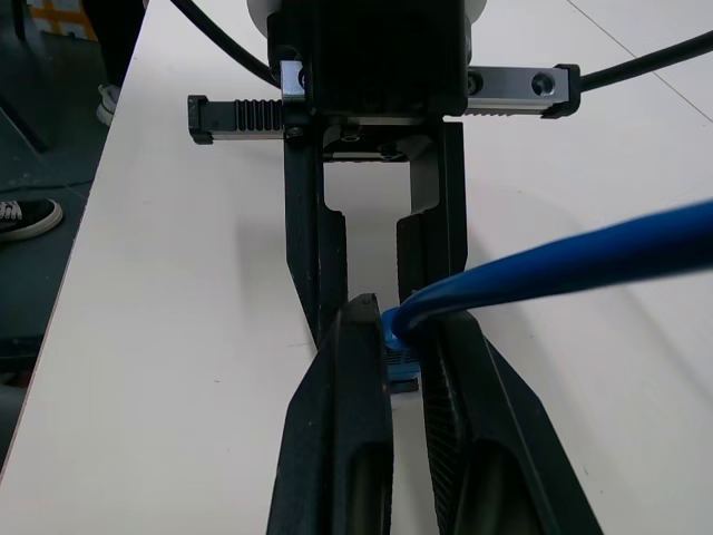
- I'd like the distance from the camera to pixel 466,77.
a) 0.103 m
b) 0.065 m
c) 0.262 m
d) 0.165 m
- a) 0.103 m
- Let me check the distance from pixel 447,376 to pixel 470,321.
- 0.013 m
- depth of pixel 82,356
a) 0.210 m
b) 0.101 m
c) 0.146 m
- c) 0.146 m
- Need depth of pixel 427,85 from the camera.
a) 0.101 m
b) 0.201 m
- a) 0.101 m
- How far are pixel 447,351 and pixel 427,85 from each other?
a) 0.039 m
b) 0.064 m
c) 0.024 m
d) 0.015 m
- b) 0.064 m
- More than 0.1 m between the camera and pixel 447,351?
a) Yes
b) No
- b) No
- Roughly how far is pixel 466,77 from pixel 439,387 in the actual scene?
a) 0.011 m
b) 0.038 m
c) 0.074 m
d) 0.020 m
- c) 0.074 m
